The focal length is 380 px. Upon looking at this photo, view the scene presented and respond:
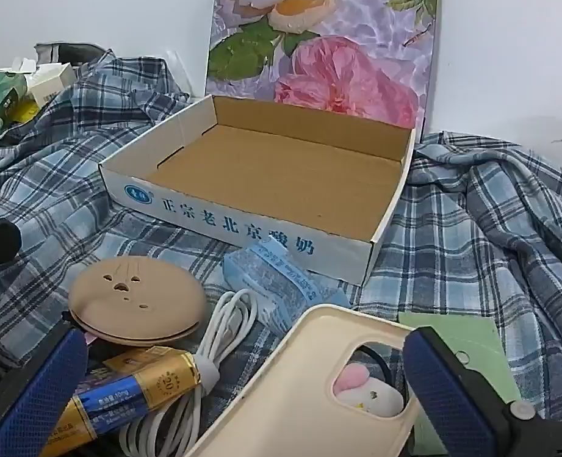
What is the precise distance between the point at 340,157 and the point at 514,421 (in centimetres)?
33.8

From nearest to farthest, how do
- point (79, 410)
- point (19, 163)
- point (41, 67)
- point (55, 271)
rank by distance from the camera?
point (79, 410) → point (55, 271) → point (19, 163) → point (41, 67)

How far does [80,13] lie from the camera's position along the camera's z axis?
595 millimetres

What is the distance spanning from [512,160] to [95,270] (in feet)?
1.11

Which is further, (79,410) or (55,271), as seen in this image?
(55,271)

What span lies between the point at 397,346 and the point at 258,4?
1.449ft

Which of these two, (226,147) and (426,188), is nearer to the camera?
(426,188)

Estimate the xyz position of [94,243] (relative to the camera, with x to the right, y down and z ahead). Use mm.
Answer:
(-150, 13, 276)

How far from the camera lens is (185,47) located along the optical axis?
56.9 centimetres

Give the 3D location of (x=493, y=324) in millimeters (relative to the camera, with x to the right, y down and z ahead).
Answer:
(140, 62, 211)

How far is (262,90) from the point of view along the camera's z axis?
463 millimetres

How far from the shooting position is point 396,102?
0.40m

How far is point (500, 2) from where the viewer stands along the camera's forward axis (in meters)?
0.36

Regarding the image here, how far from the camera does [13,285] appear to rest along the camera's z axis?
21.5 centimetres

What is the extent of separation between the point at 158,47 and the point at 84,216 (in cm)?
43.8

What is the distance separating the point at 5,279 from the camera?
237 millimetres

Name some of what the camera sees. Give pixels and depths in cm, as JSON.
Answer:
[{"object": "empty cardboard box", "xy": [274, 172], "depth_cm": 35.7}, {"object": "plaid shirt", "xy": [548, 252], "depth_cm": 24.4}, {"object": "green card", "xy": [469, 343], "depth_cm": 19.6}, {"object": "small pink-white plush", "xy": [365, 391], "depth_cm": 15.6}, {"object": "blue tissue pack", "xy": [274, 270], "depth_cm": 21.3}, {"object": "yellow-blue carton", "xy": [121, 398], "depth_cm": 12.5}]

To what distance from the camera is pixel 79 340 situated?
9.3 centimetres
